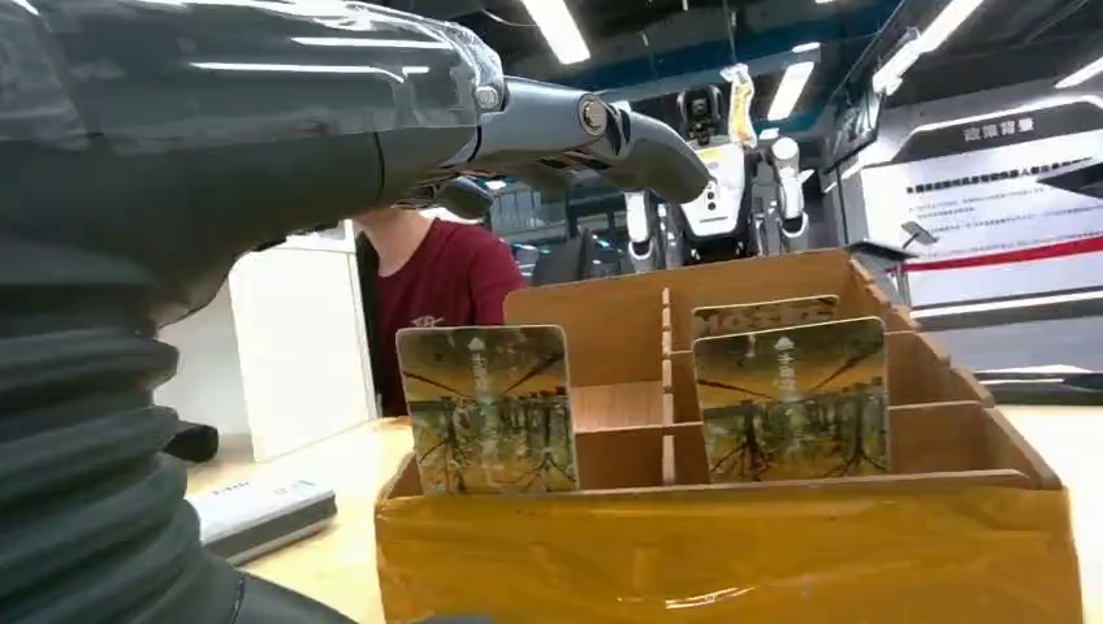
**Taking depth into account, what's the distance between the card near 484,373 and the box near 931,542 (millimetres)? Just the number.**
127

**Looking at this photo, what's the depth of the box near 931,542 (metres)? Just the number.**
0.142

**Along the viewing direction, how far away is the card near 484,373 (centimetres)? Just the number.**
16.5

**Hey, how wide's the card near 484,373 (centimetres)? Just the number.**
5.0

